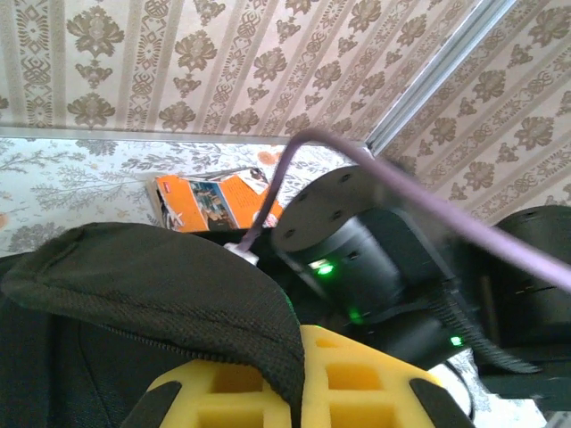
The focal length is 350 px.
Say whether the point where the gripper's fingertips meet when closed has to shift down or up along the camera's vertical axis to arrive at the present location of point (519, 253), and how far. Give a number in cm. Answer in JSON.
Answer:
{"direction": "up", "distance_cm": 2.0}

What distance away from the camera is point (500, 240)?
12.3cm

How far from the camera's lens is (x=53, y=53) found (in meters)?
0.469

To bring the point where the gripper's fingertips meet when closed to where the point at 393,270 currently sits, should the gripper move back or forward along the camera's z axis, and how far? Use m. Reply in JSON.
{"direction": "forward", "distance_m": 0.061}

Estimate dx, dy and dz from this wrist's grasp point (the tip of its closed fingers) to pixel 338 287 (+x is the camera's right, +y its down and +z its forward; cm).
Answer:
(2.1, -0.2, 6.2)

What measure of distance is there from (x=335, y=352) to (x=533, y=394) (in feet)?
0.421

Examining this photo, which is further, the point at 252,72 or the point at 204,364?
the point at 252,72

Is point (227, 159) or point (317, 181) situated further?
point (227, 159)

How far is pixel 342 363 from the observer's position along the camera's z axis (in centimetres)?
7.1

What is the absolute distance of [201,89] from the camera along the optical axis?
0.618 meters

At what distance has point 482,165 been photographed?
0.770 m

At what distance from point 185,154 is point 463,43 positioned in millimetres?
649

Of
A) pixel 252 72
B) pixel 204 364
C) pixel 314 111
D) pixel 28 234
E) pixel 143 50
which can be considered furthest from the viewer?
pixel 314 111

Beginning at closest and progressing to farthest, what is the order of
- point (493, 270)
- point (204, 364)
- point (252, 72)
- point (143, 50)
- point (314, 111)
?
1. point (204, 364)
2. point (493, 270)
3. point (143, 50)
4. point (252, 72)
5. point (314, 111)

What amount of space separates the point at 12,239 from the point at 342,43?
616 mm

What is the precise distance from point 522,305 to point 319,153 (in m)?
0.705

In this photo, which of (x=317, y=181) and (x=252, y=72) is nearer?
(x=317, y=181)

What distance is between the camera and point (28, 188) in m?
0.467

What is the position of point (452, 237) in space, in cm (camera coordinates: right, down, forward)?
(8.1, 1.1, 17.1)

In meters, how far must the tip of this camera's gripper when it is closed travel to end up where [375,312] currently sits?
0.080

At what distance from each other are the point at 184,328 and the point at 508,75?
855 mm

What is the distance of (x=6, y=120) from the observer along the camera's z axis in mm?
520

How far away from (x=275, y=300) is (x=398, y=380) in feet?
0.108

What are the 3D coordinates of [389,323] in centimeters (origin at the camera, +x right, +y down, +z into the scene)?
(5.3, 5.7, 18.0)

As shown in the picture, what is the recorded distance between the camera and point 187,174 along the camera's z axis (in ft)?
1.992

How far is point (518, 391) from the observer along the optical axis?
151 millimetres

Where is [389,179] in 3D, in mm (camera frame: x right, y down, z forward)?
(40, -14, 138)
